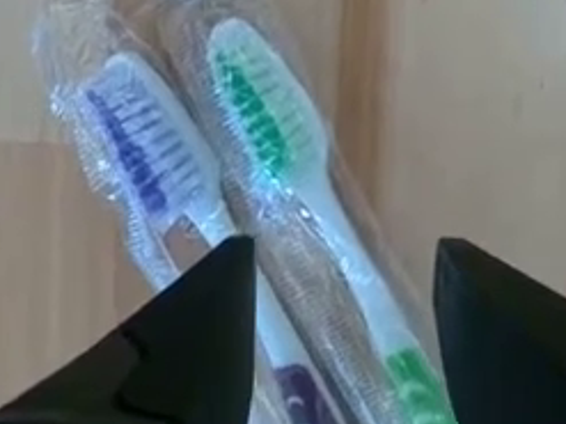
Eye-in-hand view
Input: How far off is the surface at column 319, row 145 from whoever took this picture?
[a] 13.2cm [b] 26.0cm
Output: a
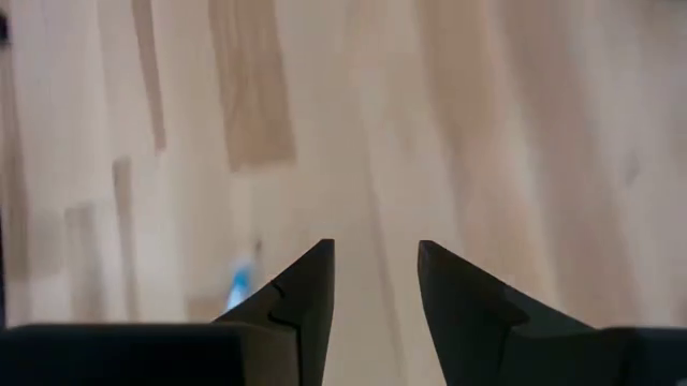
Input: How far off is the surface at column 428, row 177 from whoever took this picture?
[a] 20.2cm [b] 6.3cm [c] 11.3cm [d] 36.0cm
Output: a
